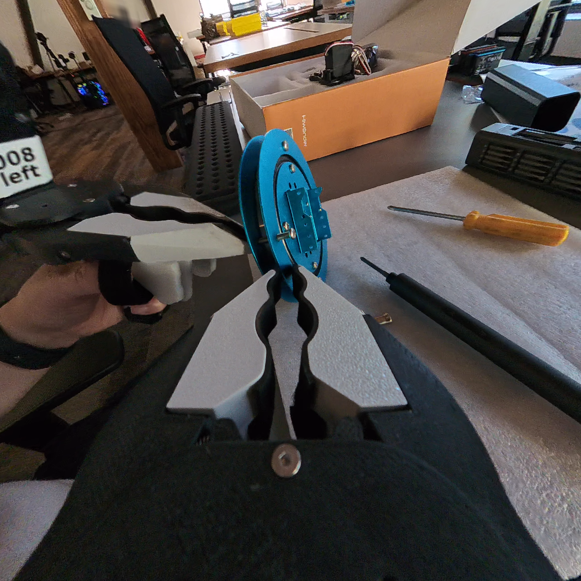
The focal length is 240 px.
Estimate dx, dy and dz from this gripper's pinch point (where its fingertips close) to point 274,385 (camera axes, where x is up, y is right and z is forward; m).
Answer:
(-0.078, -0.009, 0.012)

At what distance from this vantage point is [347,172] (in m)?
0.352

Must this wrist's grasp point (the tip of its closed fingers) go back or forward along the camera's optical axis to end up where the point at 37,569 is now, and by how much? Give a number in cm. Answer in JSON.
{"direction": "back", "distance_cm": 11.3}

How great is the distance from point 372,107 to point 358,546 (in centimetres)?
46.7

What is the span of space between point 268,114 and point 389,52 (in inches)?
12.81

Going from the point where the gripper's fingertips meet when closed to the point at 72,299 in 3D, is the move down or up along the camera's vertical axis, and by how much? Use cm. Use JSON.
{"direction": "down", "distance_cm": 1.9}

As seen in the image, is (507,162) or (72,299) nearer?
(72,299)

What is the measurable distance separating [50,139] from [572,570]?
22.504ft

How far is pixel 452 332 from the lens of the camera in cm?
16.3

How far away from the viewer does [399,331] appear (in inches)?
6.96

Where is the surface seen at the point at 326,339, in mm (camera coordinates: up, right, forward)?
(-17, 13, 85)

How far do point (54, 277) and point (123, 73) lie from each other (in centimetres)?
266.1

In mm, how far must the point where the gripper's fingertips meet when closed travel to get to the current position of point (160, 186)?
125

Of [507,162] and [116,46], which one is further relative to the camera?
[116,46]

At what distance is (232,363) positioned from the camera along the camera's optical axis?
7.6 cm

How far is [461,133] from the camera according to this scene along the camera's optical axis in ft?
1.241

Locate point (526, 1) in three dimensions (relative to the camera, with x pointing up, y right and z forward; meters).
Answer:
(0.399, 0.327, 0.337)

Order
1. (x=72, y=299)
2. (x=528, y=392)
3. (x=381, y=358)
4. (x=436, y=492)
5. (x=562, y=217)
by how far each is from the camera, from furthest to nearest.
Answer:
1. (x=562, y=217)
2. (x=72, y=299)
3. (x=528, y=392)
4. (x=381, y=358)
5. (x=436, y=492)

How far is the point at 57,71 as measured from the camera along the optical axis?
485.8cm

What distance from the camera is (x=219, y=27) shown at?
8.842 ft

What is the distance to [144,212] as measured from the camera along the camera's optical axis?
16.1 cm

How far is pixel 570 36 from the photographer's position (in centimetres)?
230.9

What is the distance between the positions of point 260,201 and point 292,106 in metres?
0.287

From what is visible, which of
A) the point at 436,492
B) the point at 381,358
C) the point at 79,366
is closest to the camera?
the point at 436,492

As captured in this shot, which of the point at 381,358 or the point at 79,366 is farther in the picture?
the point at 79,366

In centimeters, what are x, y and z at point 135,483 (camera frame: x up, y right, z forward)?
(-3.7, -3.0, 4.7)

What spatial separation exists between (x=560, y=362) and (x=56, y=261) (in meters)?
0.296
